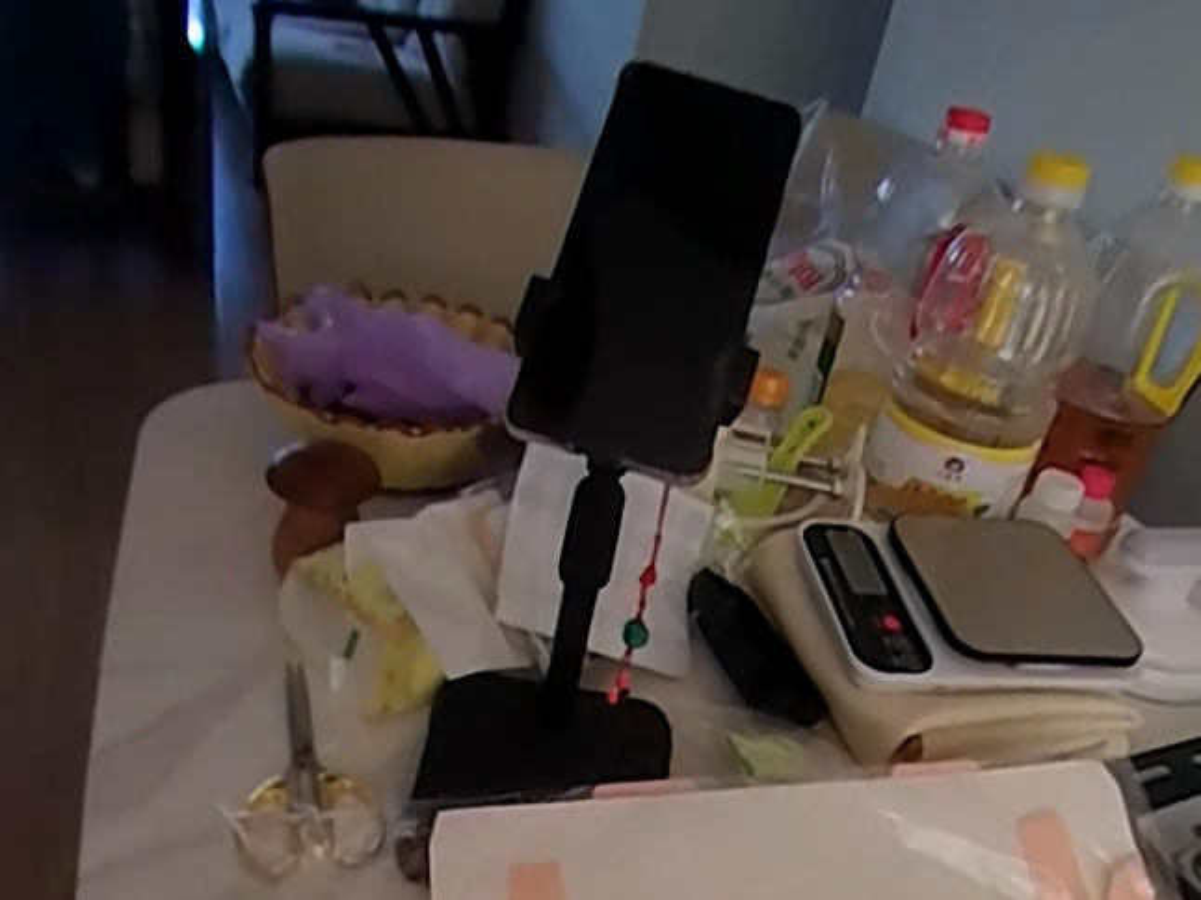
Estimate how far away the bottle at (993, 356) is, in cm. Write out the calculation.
Opposite edges: (1050, 151), (935, 514)
Physical span ≈ 25.7 cm
Span in the image = √((1050 − 935)² + (514 − 151)²) = 381 px
Focal length ≈ 1070 px
Depth = focal length × physical span / span in the image = 1070 × 25.7 / 381 = 72.2 cm
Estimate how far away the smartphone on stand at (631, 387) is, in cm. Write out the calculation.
Opposite edges: (693, 75), (537, 798)
Physical span ≈ 32.4 cm
Span in the image = √((693 − 537)² + (798 − 75)²) = 740 px
Depth = focal length × physical span / span in the image = 1070 × 32.4 / 740 = 46.8 cm
